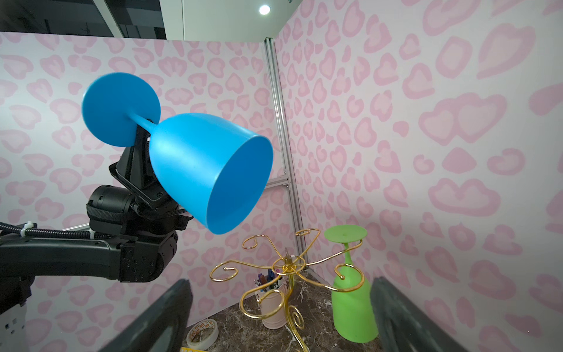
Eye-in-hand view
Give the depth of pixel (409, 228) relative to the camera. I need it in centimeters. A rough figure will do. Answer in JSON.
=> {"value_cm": 45}
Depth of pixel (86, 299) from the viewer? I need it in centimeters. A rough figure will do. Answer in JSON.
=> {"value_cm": 62}
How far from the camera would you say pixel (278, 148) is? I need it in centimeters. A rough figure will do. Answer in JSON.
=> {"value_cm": 88}
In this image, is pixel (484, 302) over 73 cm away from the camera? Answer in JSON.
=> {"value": false}
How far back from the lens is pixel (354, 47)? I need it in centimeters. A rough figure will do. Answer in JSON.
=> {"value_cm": 50}
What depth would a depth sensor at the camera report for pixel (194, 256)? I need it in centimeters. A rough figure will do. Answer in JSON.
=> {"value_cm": 75}
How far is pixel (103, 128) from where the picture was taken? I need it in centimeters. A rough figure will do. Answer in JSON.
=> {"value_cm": 20}
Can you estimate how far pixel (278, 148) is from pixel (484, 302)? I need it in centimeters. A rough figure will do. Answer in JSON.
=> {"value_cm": 72}
